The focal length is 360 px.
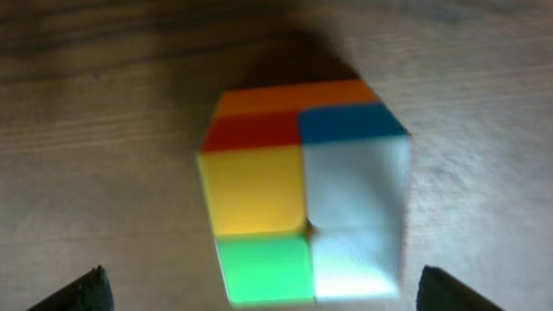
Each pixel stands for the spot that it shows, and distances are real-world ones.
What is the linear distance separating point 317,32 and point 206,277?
0.116m

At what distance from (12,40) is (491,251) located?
20.5 centimetres

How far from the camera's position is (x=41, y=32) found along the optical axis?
4.64 inches

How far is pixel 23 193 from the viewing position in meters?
0.144

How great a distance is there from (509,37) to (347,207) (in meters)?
0.085

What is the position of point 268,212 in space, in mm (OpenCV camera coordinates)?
(-2, 14, 90)

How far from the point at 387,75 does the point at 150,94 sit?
0.275 feet

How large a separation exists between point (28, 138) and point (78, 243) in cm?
5.1

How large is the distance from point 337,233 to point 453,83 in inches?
2.88

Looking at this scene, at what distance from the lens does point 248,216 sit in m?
0.090

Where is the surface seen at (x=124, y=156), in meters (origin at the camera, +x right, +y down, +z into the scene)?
(-0.060, 0.000, 0.138)

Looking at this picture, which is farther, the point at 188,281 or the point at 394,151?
the point at 188,281

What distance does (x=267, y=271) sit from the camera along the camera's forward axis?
0.098 metres

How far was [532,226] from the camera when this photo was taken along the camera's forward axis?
0.511 ft

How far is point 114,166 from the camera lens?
0.459 ft

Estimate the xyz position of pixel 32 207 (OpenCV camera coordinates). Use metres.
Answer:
(-0.104, 0.022, 0.147)

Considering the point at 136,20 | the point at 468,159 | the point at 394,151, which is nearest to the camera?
the point at 394,151

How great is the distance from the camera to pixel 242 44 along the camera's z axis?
0.121 meters

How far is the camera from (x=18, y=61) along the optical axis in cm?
12.1

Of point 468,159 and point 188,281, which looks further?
point 188,281

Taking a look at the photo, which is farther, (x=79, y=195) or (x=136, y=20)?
(x=79, y=195)

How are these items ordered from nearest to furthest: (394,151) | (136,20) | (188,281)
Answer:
(394,151) → (136,20) → (188,281)

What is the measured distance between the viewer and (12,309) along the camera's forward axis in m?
0.173
